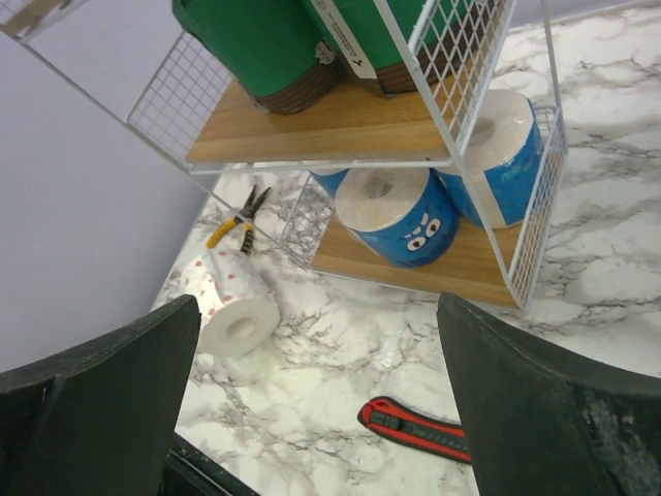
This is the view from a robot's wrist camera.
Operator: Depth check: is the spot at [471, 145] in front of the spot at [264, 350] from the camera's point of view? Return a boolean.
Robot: True
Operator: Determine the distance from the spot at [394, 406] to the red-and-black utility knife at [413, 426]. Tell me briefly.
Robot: 1.1 inches
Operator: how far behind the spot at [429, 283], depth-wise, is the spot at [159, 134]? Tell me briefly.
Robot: Depth difference is 13.5 inches.
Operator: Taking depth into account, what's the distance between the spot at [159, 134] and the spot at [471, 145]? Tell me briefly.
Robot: My estimate is 25.8 inches.
